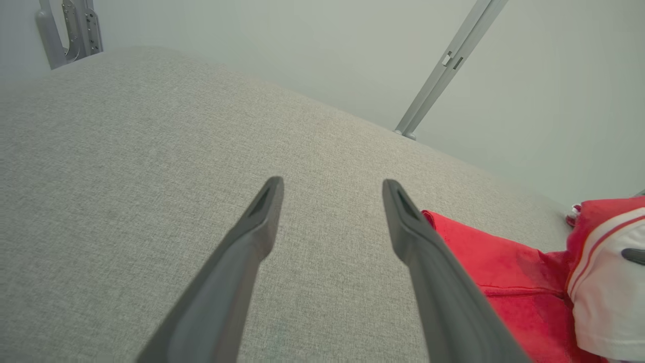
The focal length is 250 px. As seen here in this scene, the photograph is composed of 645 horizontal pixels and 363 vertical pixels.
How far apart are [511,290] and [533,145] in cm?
75.1

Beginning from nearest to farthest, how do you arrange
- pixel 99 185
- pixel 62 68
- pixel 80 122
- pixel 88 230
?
pixel 88 230
pixel 99 185
pixel 80 122
pixel 62 68

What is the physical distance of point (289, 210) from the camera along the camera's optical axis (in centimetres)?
23.9

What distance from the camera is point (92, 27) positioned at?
63.6cm

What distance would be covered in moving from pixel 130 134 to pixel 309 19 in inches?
21.00

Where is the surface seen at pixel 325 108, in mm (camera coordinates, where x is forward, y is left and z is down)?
(435, -5, -114)

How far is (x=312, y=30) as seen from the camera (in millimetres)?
626

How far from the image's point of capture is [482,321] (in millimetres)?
55

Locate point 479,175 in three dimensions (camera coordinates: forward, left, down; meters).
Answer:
(0.471, -0.305, 0.007)

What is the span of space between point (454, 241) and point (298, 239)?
0.18 m

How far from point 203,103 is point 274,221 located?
28.1 centimetres

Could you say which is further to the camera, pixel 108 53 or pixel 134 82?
pixel 108 53

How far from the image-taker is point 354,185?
296 mm

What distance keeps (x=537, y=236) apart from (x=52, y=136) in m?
0.62

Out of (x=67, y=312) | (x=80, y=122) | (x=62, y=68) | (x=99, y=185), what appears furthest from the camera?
(x=62, y=68)

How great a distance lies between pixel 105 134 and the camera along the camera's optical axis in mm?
229

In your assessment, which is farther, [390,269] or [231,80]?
[231,80]

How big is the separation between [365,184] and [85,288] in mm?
265

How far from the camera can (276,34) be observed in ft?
2.09

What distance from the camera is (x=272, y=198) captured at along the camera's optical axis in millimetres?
90

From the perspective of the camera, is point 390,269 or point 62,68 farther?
point 62,68

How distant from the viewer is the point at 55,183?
18.2cm

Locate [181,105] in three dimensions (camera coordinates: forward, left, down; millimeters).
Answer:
(293, 171, -81)
